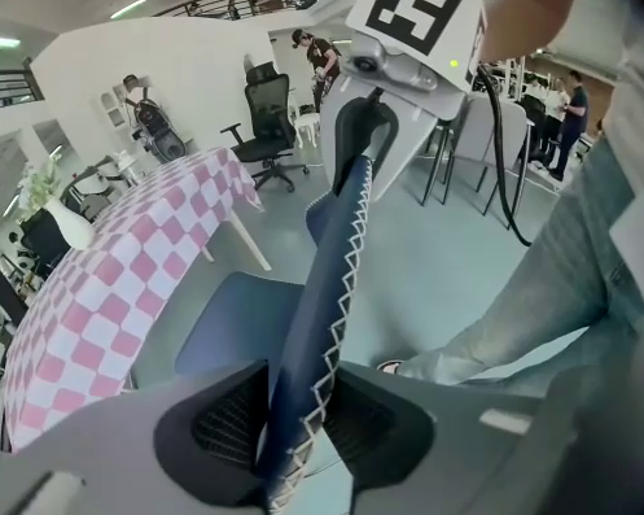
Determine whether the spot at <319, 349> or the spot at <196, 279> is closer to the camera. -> The spot at <319, 349>.
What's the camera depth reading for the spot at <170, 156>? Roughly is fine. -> ~1891 mm.
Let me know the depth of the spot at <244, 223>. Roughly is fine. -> ~1571 mm.
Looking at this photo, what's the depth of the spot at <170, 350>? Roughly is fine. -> ~872 mm.
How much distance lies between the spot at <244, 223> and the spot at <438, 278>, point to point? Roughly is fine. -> ~1473 mm.
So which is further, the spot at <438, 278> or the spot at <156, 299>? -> The spot at <438, 278>.
